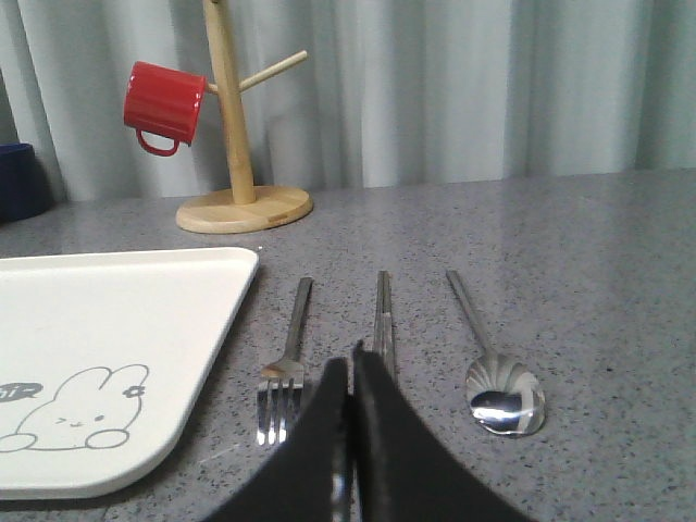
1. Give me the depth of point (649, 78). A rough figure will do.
63 centimeters
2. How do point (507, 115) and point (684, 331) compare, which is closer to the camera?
Point (684, 331)
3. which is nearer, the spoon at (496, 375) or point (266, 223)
The spoon at (496, 375)
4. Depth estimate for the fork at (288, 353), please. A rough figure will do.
32 centimeters
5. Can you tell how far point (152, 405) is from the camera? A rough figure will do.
28 centimeters
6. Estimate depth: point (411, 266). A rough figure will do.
44 centimeters
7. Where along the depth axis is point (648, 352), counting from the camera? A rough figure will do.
30 centimeters
